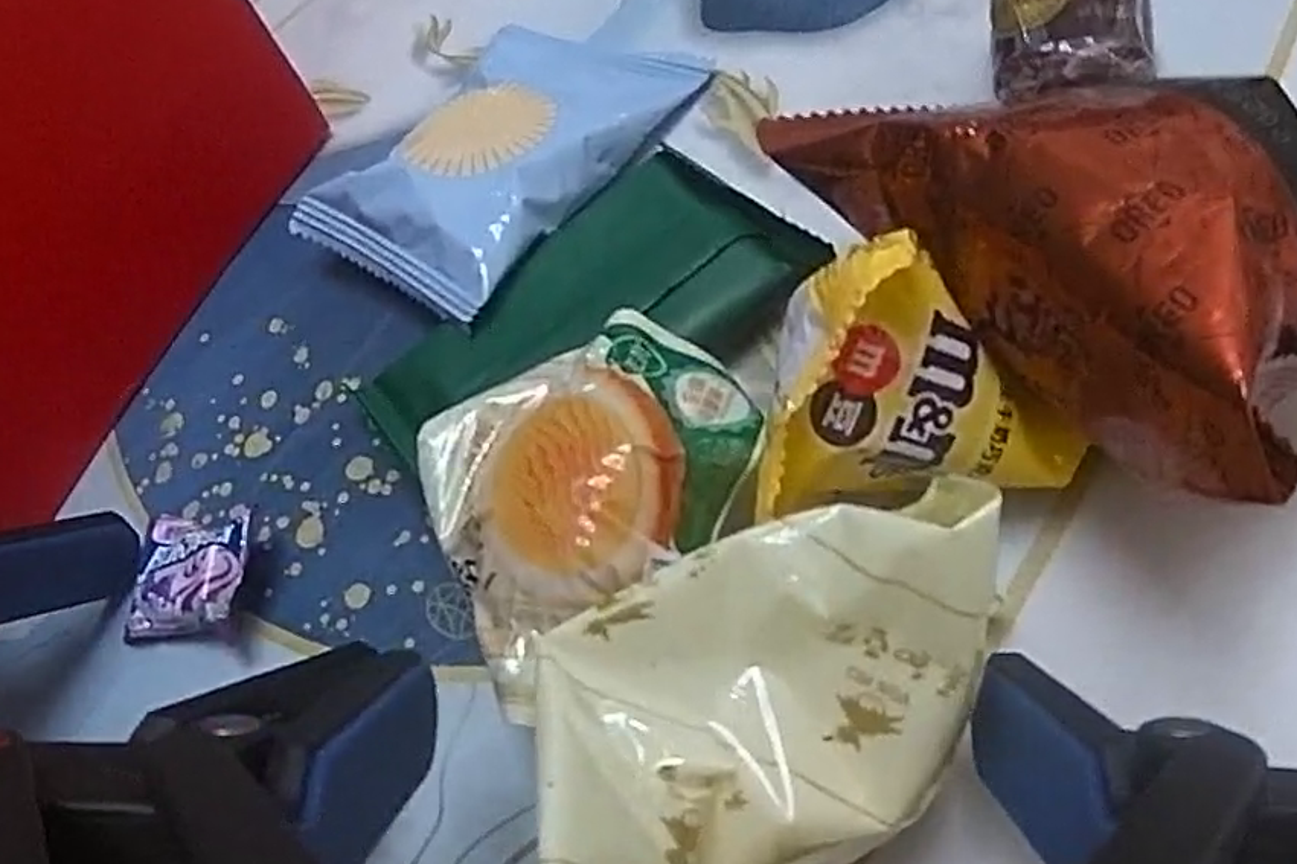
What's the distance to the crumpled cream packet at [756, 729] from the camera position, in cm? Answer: 12.9 cm
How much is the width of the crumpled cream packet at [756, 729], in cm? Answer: 4.2 cm
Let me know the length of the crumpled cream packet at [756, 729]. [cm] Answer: 6.1 cm
